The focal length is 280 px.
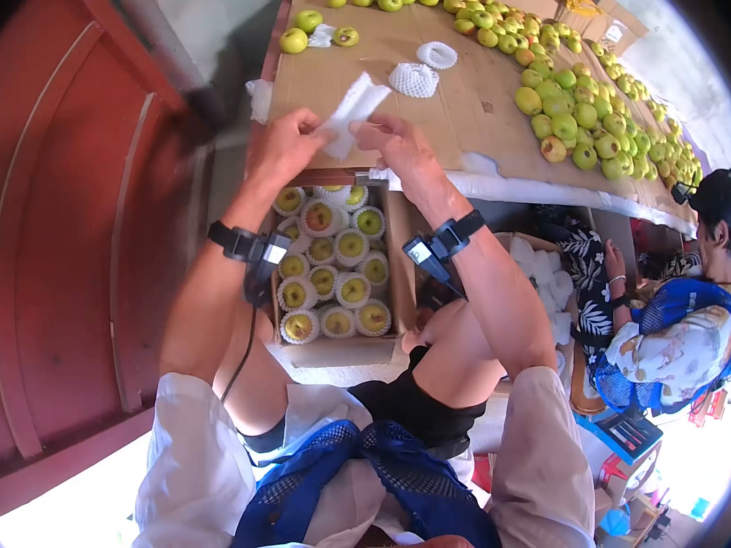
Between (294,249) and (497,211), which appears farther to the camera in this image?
(497,211)

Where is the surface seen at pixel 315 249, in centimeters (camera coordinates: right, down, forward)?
(-11.6, -5.6, 64.0)

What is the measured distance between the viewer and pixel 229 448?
10.06 inches

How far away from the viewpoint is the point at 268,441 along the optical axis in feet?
1.285

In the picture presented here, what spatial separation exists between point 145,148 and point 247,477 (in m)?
0.718

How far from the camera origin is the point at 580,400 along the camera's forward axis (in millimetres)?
615

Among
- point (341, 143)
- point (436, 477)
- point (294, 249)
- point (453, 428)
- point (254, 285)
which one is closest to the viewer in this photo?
point (436, 477)

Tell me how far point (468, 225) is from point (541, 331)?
153mm

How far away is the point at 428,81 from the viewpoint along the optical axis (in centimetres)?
44.1

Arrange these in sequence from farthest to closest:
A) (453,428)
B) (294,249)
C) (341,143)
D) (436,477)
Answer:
(294,249) > (453,428) > (341,143) > (436,477)

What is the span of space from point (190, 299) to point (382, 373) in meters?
0.681

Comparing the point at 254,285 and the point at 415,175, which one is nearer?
the point at 415,175

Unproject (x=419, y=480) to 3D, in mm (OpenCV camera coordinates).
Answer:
(64, 224, 242)

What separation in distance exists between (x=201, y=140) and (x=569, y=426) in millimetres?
1200

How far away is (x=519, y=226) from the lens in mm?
805

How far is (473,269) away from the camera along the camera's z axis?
302mm

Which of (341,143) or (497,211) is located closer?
(341,143)

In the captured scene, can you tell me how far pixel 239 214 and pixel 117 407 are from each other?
52.8 centimetres

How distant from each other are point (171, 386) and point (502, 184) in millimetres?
586

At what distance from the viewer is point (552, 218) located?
2.147ft

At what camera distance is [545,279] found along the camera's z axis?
646 millimetres

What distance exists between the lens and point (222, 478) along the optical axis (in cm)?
20.0

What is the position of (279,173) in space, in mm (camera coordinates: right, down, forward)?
(-95, -114, 293)
